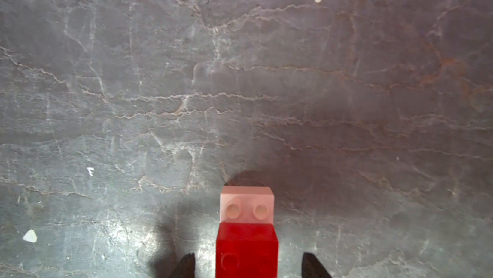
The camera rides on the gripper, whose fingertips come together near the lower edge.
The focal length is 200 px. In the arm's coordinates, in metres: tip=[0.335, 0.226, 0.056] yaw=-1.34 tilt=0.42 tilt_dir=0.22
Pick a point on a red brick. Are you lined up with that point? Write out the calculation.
Red brick: at (247, 250)
Spot straight below the gripper: (246, 263)
Error right in the image ≈ 0.000 m
Error up in the image ≈ 0.005 m
Image right, in the arm's axes = (cos(yaw), sin(yaw)) = (cos(-1.34), sin(-1.34)) = (0.229, -0.973)
Image up, in the arm's axes = (-sin(yaw), cos(yaw)) = (0.973, 0.229)
Move = error right · image right + error up · image up = 0.000 · (0.229, -0.973) + 0.005 · (0.973, 0.229) = (0.005, 0.001) m
New position = tip + move = (0.335, 0.226) + (0.005, 0.001) = (0.340, 0.227) m
Distance to move = √(0.005² + 0.001²) = 0.005 m
Lined up (within 0.02 m)? 0.005 < 0.02, so yes
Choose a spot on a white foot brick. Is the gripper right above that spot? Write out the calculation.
White foot brick: at (247, 204)
Spot straight below the gripper: (246, 263)
Error right in the image ≈ 0.000 m
Error up in the image ≈ 0.021 m
Image right, in the arm's axes = (cos(yaw), sin(yaw)) = (cos(-1.34), sin(-1.34)) = (0.229, -0.973)
Image up, in the arm's axes = (-sin(yaw), cos(yaw)) = (0.973, 0.229)
Move = error right · image right + error up · image up = 0.000 · (0.229, -0.973) + 0.021 · (0.973, 0.229) = (0.020, 0.005) m
New position = tip + move = (0.335, 0.226) + (0.020, 0.005) = (0.355, 0.231) m
Distance to move = √(0.020² + 0.005²) = 0.021 m
Lined up (within 0.02 m)? 0.021 ≥ 0.02, so no
